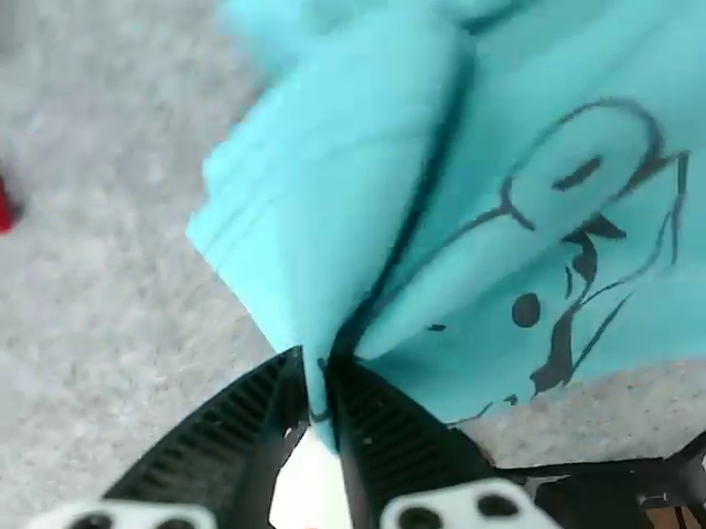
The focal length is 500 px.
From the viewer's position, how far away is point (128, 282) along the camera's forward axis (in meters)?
0.205

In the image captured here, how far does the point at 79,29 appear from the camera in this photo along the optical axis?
157 mm

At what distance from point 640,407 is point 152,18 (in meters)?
0.269

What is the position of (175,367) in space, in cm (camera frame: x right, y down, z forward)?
(-7.5, 4.9, 22.8)

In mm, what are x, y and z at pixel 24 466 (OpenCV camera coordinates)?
(-165, 108, 262)

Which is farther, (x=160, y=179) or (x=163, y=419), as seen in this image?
(x=163, y=419)

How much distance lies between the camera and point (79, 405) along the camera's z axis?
0.785ft

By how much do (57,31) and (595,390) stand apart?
0.865 ft

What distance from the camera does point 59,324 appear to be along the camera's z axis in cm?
21.5

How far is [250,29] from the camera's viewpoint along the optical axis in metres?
0.155

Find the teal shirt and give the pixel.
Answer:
[462,197]

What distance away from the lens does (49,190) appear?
184 millimetres

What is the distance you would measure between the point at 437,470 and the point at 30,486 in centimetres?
27.4

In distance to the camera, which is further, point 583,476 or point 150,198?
point 583,476

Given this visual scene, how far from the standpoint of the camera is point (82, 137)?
17.4 cm

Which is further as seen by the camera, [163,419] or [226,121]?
[163,419]

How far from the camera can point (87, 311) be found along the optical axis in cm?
21.2

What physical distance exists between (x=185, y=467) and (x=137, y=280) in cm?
13.5
